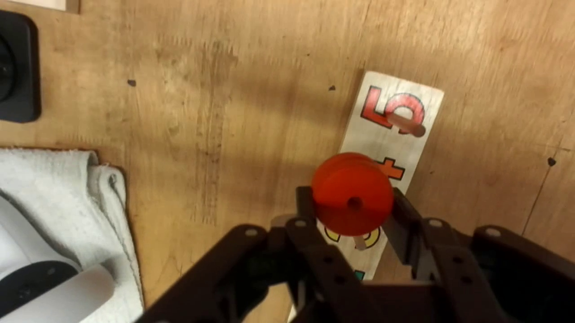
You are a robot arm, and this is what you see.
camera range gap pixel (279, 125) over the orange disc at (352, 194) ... 0.091 meters.
